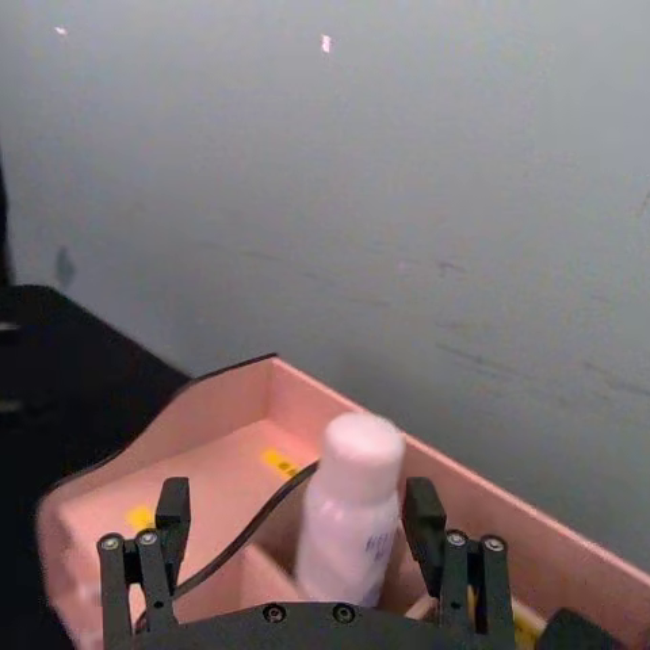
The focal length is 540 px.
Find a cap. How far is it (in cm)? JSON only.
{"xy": [364, 447], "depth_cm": 22.4}
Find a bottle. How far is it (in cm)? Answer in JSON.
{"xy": [350, 522], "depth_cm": 23.1}
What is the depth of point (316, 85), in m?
0.418
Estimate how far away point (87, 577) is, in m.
0.306
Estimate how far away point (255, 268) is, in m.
0.522
